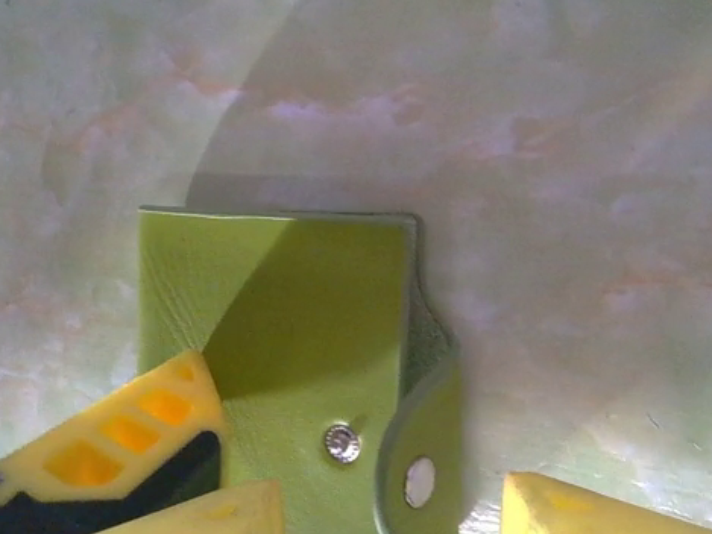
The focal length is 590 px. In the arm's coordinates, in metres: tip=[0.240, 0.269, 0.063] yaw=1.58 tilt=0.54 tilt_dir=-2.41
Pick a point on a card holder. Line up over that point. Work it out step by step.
Card holder: at (286, 334)
Spot straight below the gripper: (459, 431)
Offset right in the image ≈ -0.040 m
Offset up in the image ≈ 0.021 m
Image right, in the arm's axes = (cos(yaw), sin(yaw)) = (cos(1.58), sin(1.58)) = (-0.009, 1.000)
Image up, in the arm's axes = (-sin(yaw), cos(yaw)) = (-1.000, -0.009)
Move = offset right · image right + offset up · image up = -0.040 · (-0.009, 1.000) + 0.021 · (-1.000, -0.009) = (-0.021, -0.040) m
Target = tip + move = (0.240, 0.269) + (-0.021, -0.040) = (0.219, 0.229) m
Length of the move = √((-0.021)² + (-0.040)²) = 0.045 m
Lined up before the move (within 0.02 m)? 0.045 ≥ 0.02, so no
